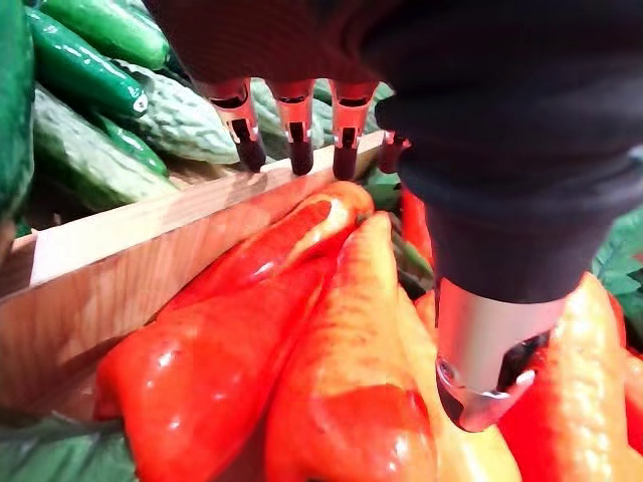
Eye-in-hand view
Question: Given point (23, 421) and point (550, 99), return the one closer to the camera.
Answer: point (550, 99)

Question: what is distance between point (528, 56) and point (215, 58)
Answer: 7.4 cm

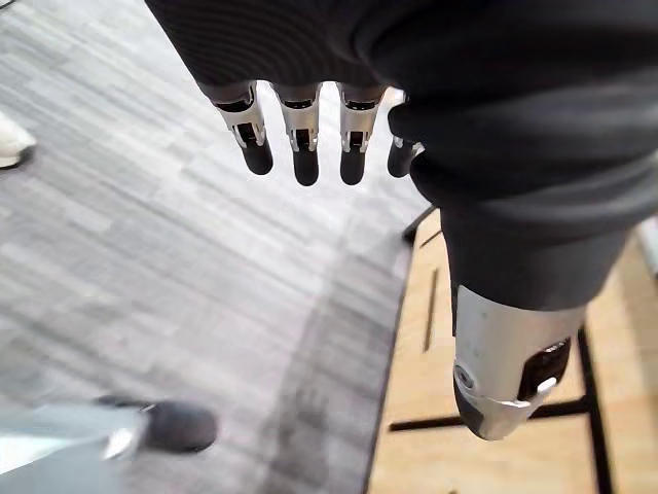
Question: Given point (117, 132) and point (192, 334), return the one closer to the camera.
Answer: point (192, 334)

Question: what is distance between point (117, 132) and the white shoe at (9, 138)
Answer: 20.0 cm

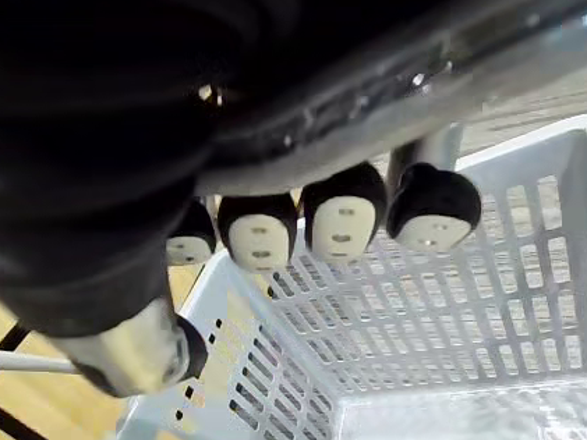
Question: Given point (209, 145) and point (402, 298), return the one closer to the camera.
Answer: point (209, 145)

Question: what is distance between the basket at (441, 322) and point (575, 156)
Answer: 14.2 cm

